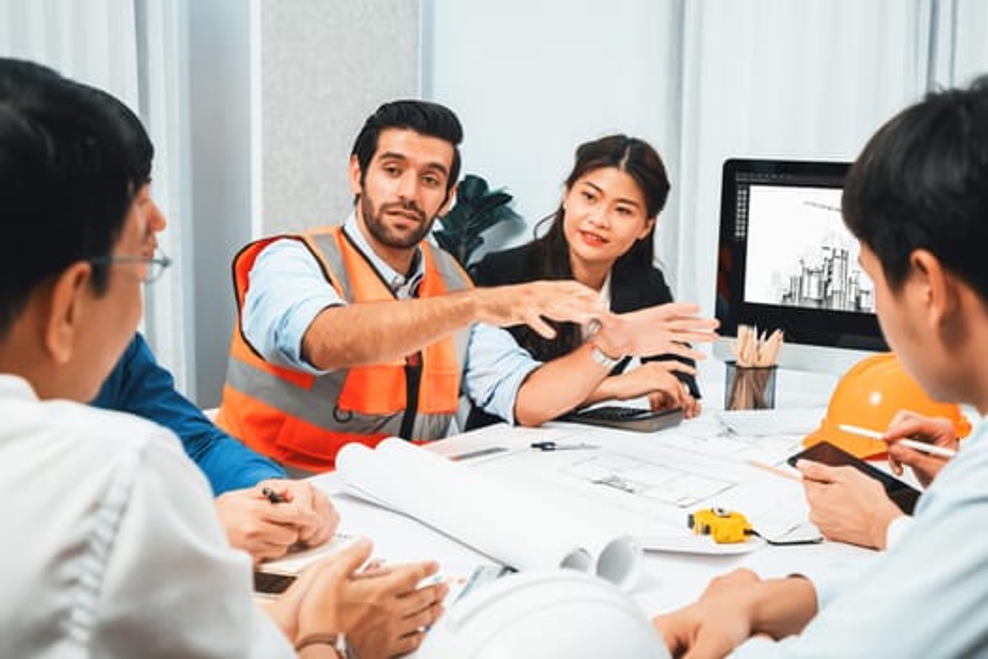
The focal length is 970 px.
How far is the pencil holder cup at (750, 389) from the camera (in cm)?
212.5
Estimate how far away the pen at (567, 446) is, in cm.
175.2
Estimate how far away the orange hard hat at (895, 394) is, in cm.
175.9
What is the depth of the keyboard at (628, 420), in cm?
197.2
